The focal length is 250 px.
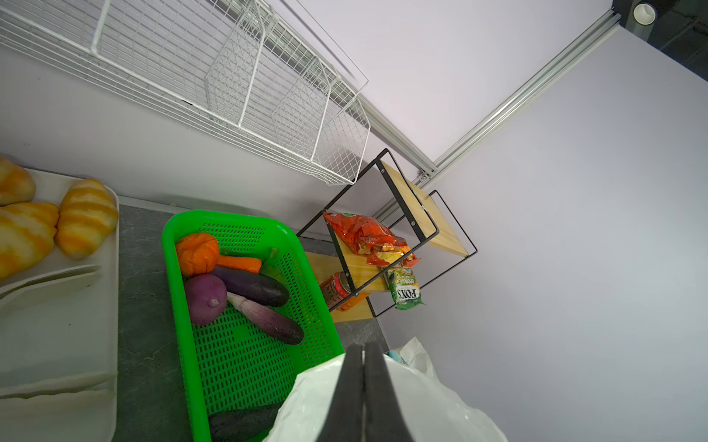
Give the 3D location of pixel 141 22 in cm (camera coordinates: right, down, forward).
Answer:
(-26.5, -22.2, 30.1)

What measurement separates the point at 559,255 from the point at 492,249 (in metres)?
0.15

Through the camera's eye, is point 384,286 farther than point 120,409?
Yes

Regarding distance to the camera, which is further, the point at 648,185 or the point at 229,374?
the point at 648,185

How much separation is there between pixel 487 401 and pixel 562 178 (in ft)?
1.92

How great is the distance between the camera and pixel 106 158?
0.41 m

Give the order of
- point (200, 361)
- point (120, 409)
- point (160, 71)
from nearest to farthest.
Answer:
point (120, 409) → point (160, 71) → point (200, 361)

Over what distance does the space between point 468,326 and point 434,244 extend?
394 mm

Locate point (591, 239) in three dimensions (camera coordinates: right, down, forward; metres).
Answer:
(0.558, 0.049, 0.595)

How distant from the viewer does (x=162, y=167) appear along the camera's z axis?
1.496 feet

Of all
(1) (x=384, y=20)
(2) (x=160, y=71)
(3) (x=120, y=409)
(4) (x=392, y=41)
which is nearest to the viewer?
(3) (x=120, y=409)

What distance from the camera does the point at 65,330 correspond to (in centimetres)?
30.5

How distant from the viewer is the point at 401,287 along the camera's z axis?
59.9 centimetres

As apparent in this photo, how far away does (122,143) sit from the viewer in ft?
1.31

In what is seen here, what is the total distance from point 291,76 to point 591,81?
2.472ft

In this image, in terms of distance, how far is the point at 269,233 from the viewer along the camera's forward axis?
553 mm

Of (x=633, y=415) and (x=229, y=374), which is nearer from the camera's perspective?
(x=229, y=374)

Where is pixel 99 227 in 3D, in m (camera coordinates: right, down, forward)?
(-0.382, 0.013, 0.365)

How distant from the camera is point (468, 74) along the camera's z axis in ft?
1.92

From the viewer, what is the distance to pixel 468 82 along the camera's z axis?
1.996ft

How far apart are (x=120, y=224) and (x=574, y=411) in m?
0.99

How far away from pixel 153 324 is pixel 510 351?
2.559ft

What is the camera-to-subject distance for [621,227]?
569mm
